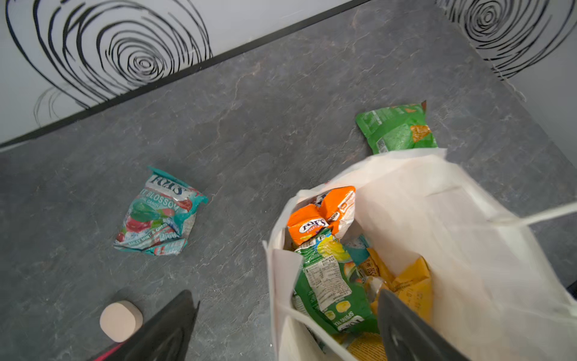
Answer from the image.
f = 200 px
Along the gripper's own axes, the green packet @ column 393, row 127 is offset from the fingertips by 197 millimeters right, 6 millimeters up and 312 millimeters forward.
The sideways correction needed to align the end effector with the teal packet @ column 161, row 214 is 202 millimeters left.
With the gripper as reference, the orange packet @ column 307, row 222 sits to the right.
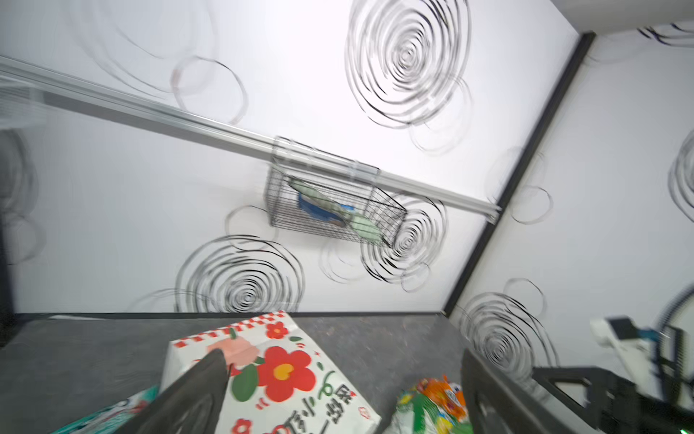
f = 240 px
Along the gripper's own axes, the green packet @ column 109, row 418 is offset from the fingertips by 315 millimeters left, 279 millimeters down and 115 millimeters forward.
